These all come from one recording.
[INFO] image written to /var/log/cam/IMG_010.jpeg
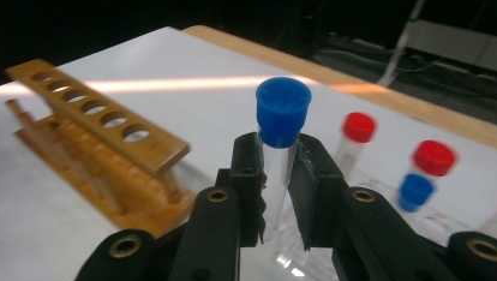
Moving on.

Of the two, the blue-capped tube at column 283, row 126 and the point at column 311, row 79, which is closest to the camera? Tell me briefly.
The blue-capped tube at column 283, row 126 sits closer.
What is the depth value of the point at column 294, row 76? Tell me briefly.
460 mm.
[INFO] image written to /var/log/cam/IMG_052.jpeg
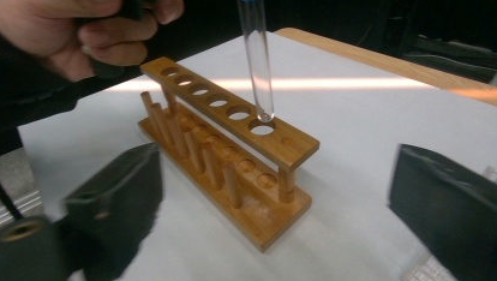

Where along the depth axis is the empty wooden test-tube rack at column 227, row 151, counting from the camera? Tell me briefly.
It's about 300 mm away.
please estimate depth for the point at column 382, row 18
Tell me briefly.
I'd say 1395 mm.
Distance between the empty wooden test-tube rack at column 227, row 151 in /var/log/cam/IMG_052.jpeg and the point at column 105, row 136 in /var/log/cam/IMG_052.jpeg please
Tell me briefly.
About 187 mm, straight-line.
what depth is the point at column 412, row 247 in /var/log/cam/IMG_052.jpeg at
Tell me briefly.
It's 217 mm away.
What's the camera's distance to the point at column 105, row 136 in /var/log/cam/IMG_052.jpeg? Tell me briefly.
The camera is 362 mm from the point at column 105, row 136 in /var/log/cam/IMG_052.jpeg.
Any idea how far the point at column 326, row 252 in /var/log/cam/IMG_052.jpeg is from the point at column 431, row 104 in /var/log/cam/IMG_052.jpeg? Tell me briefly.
Around 276 mm.
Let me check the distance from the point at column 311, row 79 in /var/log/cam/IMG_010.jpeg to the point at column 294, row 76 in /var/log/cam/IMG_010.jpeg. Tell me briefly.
49 mm or so.
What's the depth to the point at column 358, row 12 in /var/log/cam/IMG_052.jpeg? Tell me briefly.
That's 1396 mm.
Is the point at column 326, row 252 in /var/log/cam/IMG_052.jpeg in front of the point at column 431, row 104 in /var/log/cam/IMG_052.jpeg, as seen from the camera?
yes
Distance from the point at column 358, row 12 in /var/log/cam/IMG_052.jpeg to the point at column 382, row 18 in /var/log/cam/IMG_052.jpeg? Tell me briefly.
Straight line: 134 mm.
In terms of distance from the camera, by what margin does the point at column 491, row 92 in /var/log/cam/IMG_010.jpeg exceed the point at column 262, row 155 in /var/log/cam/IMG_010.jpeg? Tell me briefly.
1523 mm farther.
